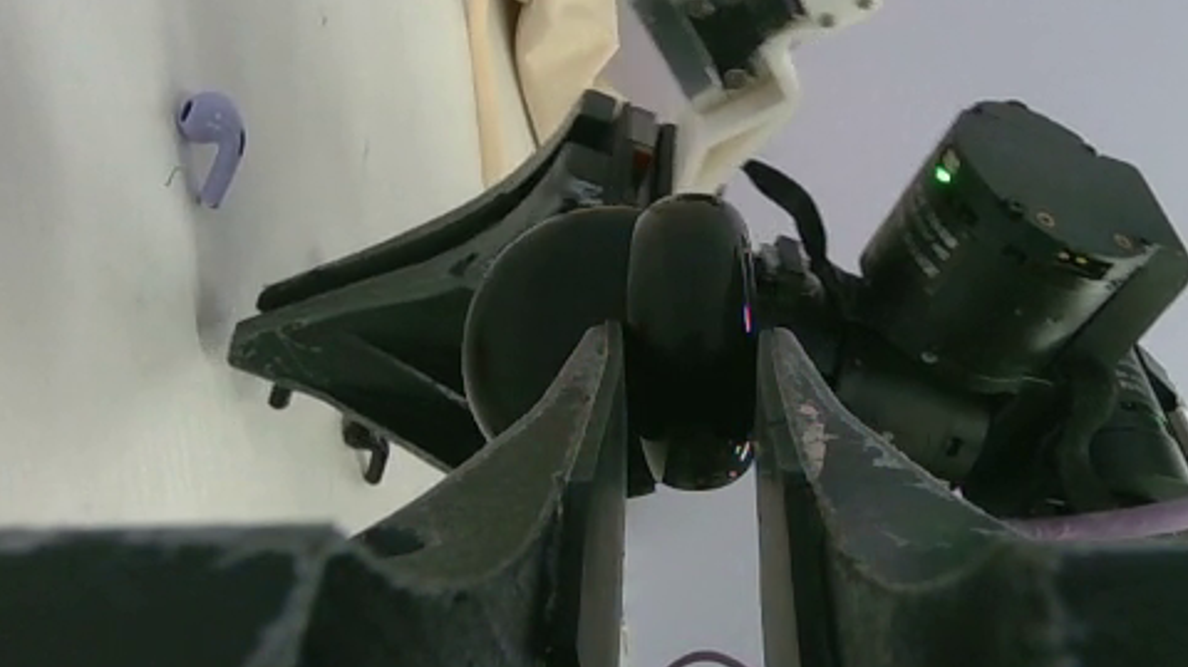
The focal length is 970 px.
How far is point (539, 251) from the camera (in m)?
0.165
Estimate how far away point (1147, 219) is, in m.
0.232
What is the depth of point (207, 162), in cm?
28.1
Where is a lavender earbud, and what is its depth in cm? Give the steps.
Position in the image: (209, 117)
Endpoints: (200, 92), (228, 188)
Size in pixels = √((228 - 200)² + (188 - 92)²) = 100 px
True size ≈ 2.8 cm
Depth = focal length · true size / size in pixels = 970 · 2.8 / 100 = 27.2 cm
